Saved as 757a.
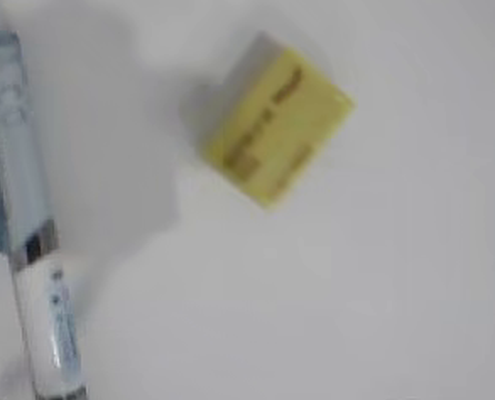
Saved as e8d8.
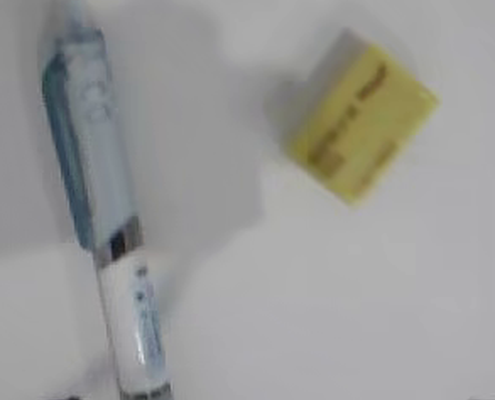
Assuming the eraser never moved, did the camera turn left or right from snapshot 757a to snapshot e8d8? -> Left
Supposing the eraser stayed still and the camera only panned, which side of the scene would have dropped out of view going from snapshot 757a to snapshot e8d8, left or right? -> Right
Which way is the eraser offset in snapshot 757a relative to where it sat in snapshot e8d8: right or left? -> Left
